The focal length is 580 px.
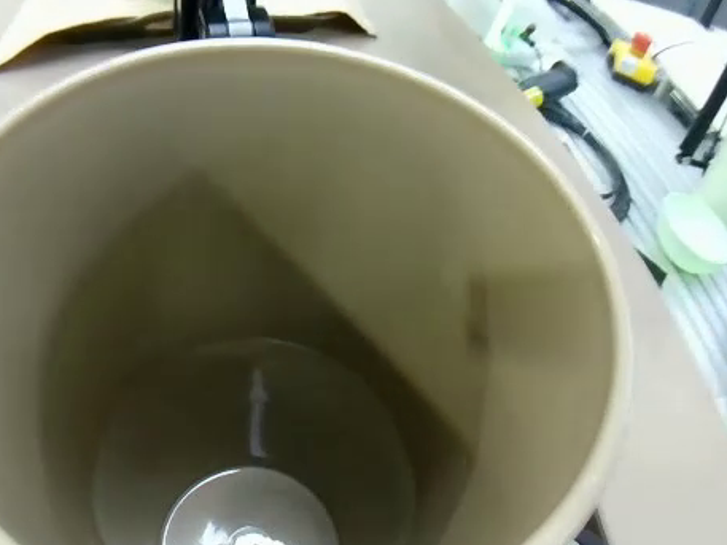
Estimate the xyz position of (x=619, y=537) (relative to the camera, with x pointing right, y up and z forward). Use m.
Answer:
(0.140, -0.138, 0.265)

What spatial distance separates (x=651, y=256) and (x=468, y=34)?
337 mm

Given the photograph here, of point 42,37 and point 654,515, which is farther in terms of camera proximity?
point 42,37

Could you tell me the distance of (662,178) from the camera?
77.4 centimetres

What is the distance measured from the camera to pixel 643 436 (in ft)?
1.018

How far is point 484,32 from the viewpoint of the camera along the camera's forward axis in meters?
0.856

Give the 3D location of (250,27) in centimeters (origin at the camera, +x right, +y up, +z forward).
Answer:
(-4.2, 9.5, 20.7)

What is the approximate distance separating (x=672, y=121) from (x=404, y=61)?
65.1 centimetres

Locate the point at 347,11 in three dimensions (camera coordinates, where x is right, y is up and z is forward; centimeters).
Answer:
(-1.1, 24.7, 51.0)

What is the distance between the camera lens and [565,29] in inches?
41.45

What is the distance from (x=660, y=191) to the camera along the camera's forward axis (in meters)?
0.751

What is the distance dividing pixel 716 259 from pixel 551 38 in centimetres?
50.3

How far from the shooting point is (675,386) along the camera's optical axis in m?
0.339

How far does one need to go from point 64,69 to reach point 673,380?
51.9 cm

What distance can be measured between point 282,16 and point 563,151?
27.6 cm

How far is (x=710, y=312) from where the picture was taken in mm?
612

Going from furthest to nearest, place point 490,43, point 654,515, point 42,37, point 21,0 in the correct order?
1. point 490,43
2. point 21,0
3. point 42,37
4. point 654,515

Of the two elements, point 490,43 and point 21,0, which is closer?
point 21,0

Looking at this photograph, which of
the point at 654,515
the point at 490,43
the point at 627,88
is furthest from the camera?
the point at 627,88

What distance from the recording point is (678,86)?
0.909 m

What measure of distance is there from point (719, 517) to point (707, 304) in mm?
405

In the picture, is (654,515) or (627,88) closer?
(654,515)

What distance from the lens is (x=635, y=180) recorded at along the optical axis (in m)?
0.748
